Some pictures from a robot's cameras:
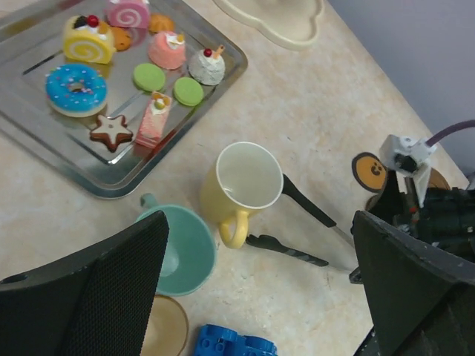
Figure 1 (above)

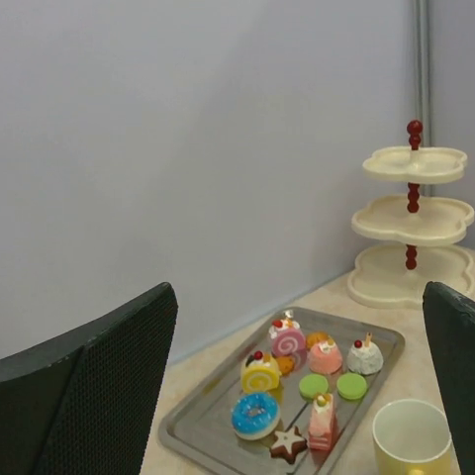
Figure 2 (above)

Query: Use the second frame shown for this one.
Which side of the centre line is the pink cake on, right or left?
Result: right
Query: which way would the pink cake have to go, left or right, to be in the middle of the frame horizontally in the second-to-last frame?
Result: right
